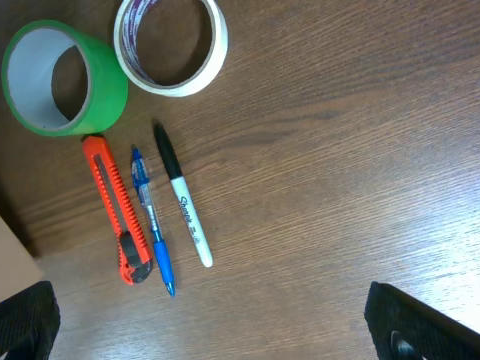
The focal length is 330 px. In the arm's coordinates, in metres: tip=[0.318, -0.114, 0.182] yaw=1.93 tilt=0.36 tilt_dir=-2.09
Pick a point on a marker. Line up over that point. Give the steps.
Marker: at (165, 149)
Where the gripper would land: (268, 185)
Gap right in the image ≈ -0.090 m
Gap up in the image ≈ 0.030 m
Image right, in the arm's axes = (cos(yaw), sin(yaw)) = (cos(1.93), sin(1.93)) = (-0.352, 0.936)
Image up, in the arm's axes = (-sin(yaw), cos(yaw)) = (-0.936, -0.352)
Move = gap right × image right + gap up × image up = -0.090 × (-0.352, 0.936) + 0.030 × (-0.936, -0.352) = (0.004, -0.095) m
Target = tip + move = (0.318, -0.114) + (0.004, -0.095) = (0.322, -0.209) m
Distance to move = √(0.004² + (-0.095)²) = 0.095 m
Lined up to begin with (within 0.02 m)? 0.095 ≥ 0.02, so no
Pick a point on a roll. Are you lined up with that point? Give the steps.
Roll: at (41, 41)
Where the gripper would land: (268, 185)
Gap right in the image ≈ -0.190 m
Gap up in the image ≈ 0.120 m
Image right, in the arm's axes = (cos(yaw), sin(yaw)) = (cos(1.93), sin(1.93)) = (-0.352, 0.936)
Image up, in the arm's axes = (-sin(yaw), cos(yaw)) = (-0.936, -0.352)
Move = gap right × image right + gap up × image up = -0.190 × (-0.352, 0.936) + 0.120 × (-0.936, -0.352) = (-0.045, -0.220) m
Target = tip + move = (0.318, -0.114) + (-0.045, -0.220) = (0.273, -0.334) m
Distance to move = √((-0.045)² + (-0.220)²) = 0.225 m
Lined up (within 0.02 m)? 0.225 ≥ 0.02, so no
